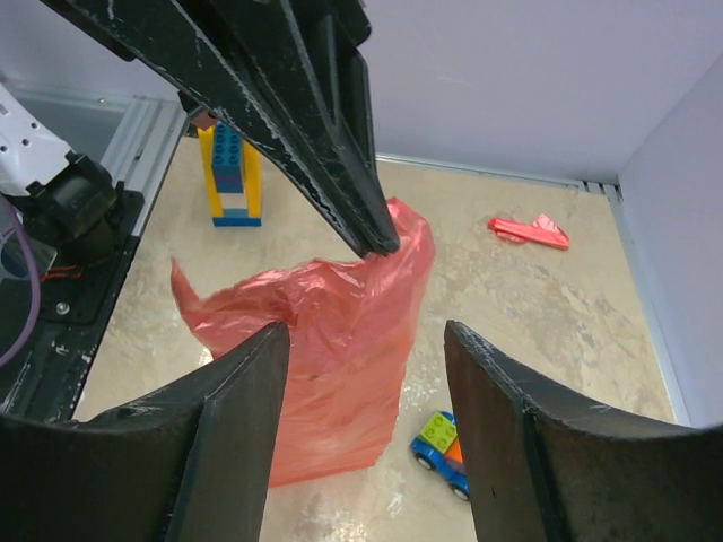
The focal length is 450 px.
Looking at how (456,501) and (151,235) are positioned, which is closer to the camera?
(456,501)

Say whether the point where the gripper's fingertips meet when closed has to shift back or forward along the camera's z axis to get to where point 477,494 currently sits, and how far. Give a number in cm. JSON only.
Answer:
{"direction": "back", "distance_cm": 4.3}

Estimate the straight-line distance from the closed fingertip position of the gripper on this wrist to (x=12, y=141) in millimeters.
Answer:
424

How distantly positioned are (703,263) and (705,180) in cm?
11.7

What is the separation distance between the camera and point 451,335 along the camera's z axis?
139 millimetres

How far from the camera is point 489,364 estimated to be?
0.339ft

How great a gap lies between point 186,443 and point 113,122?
0.766 meters

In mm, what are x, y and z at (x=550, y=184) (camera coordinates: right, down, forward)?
(306, -158, 752)

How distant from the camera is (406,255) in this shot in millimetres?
145

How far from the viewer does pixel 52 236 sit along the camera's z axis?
453mm

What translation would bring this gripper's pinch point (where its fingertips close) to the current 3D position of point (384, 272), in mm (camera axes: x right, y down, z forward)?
(6, -20, -8)

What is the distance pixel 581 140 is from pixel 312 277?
2.421 feet

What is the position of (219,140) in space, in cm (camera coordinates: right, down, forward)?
(-17.2, -15.7, 50.5)

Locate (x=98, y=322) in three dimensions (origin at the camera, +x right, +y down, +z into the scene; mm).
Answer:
(-317, 52, 513)

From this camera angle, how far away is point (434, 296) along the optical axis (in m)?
0.600

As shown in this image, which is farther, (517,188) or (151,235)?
(517,188)

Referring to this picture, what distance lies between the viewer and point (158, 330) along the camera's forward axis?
52.2 centimetres

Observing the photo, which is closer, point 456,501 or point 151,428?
point 151,428

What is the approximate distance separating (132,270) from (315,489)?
348 mm

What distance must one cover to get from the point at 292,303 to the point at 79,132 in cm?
70.3

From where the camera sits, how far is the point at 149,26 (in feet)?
0.353

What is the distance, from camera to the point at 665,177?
676 millimetres

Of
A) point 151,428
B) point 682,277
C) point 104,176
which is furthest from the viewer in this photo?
point 682,277

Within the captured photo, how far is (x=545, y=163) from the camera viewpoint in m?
0.783

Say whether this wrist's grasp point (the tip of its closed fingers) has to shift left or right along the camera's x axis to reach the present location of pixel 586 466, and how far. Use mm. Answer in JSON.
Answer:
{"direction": "right", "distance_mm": 27}

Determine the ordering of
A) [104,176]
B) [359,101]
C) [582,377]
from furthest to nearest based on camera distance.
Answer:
[582,377], [104,176], [359,101]

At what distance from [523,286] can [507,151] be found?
10.60 inches
